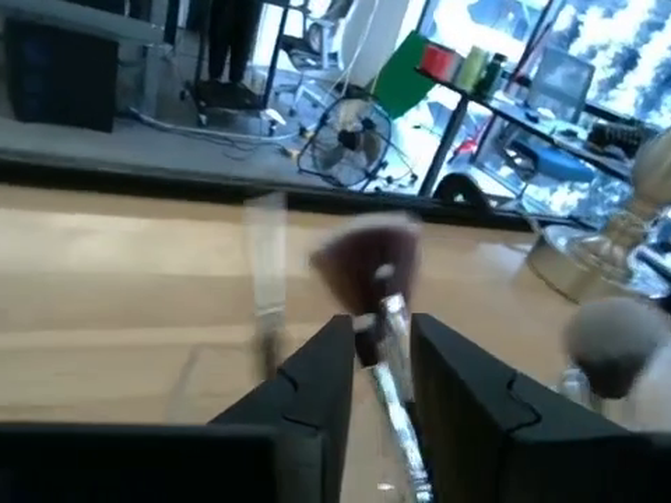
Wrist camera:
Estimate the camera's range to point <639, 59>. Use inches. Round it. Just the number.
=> 121
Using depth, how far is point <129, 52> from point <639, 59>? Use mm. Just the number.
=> 3356
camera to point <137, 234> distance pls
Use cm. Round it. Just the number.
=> 32
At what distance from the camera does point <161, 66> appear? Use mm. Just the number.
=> 3114
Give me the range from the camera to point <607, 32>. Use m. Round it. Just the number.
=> 3.23
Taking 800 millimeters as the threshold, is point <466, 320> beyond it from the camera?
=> No.
